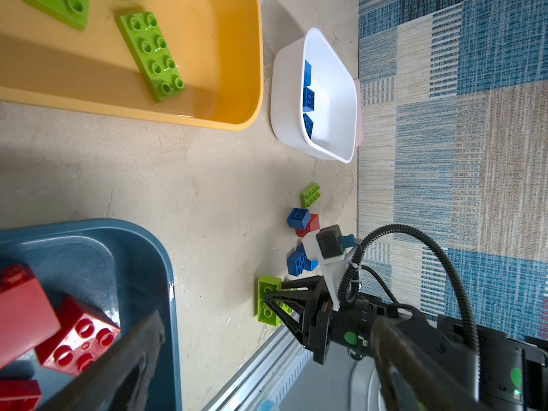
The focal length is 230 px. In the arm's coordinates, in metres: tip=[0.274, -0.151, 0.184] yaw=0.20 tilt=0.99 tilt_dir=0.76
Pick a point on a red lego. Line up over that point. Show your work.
Red lego: pixel (4, 313)
Spot straight below the gripper: (124, 265)
Offset right in the image ~ -0.066 m
Offset up in the image ~ -0.008 m
Image right, in the arm's axes = (cos(yaw), sin(yaw)) = (cos(0.20), sin(0.20)) = (0.980, 0.199)
Image up, in the arm's axes = (-sin(yaw), cos(yaw)) = (-0.199, 0.980)
Move = offset right * image right + offset up * image up = -0.066 * (0.980, 0.199) + (-0.008) * (-0.199, 0.980) = (-0.063, -0.021) m
Goal = tip + move = (0.274, -0.151) + (-0.063, -0.021) = (0.211, -0.172) m
Distance to move = sqrt((-0.063)**2 + (-0.021)**2) = 0.066 m
Lined up before the move (within 0.02 m)? 0.066 >= 0.02, so no
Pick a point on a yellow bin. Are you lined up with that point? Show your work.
Yellow bin: pixel (22, 57)
Spot straight below the gripper: (124, 265)
Offset right in the image ~ -0.056 m
Offset up in the image ~ 0.137 m
Image right, in the arm's axes = (cos(yaw), sin(yaw)) = (cos(0.20), sin(0.20)) = (0.980, 0.199)
Image up, in the arm's axes = (-sin(yaw), cos(yaw)) = (-0.199, 0.980)
Move = offset right * image right + offset up * image up = -0.056 * (0.980, 0.199) + 0.137 * (-0.199, 0.980) = (-0.082, 0.123) m
Goal = tip + move = (0.274, -0.151) + (-0.082, 0.123) = (0.192, -0.028) m
Distance to move = sqrt((-0.082)**2 + 0.123**2) = 0.148 m
Lined up (within 0.02 m)? 0.148 >= 0.02, so no
